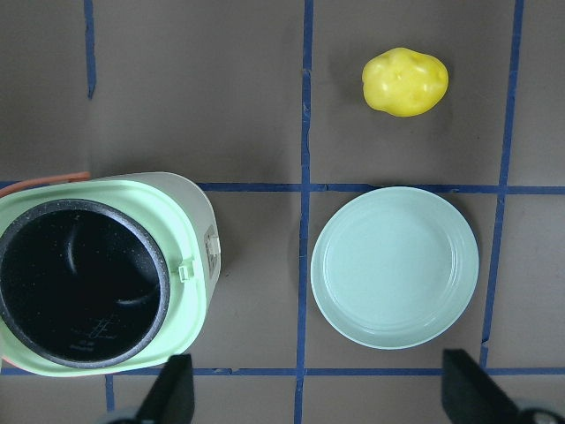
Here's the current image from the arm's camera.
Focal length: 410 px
| the small latch button at (213, 252) z-depth | 0.39 meters |
| L/R of the small latch button at (213, 252) w.r.t. gripper | Left |
